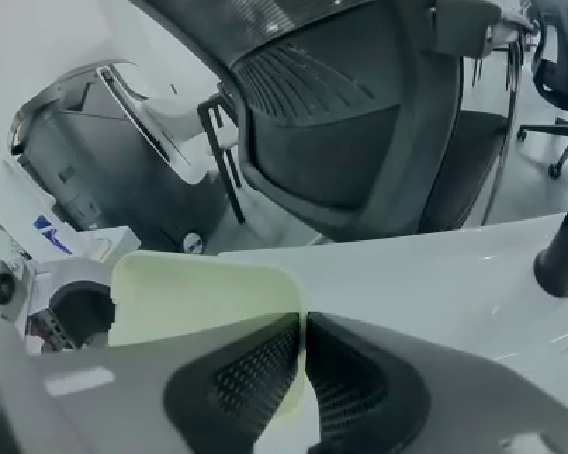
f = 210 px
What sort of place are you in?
An office-like room
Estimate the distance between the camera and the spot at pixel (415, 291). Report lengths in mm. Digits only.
145
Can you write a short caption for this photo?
A robot's gripper reaches over a white table with a pale yellow-green container, with office furniture behind it.
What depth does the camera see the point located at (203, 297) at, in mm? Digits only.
137
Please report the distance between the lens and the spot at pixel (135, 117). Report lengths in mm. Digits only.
779
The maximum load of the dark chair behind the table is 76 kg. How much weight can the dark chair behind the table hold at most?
The dark chair can hold at most 76 kg.
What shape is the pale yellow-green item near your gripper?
It looks roughly rectangular with rounded corners.
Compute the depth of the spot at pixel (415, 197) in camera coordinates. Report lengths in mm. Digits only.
162
